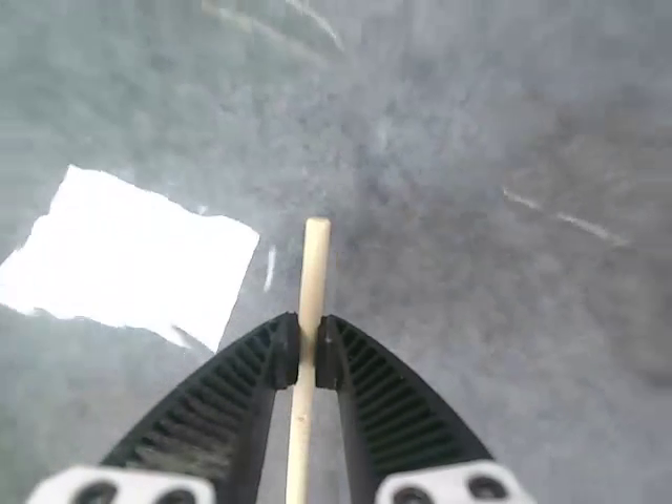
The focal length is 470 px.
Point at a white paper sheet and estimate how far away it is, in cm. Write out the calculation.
Position in the image: (118, 256)
Edges: (32, 231), (234, 304)
Size in pixels = √((234 - 32)² + (304 - 231)²) = 215 px
True size ≈ 6.1 cm
Depth = focal length · true size / size in pixels = 470 · 6.1 / 215 = 13.3 cm
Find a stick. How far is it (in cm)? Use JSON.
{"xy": [297, 431], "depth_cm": 13.9}
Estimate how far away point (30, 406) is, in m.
0.156
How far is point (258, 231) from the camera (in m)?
0.138
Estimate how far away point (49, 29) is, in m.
0.121
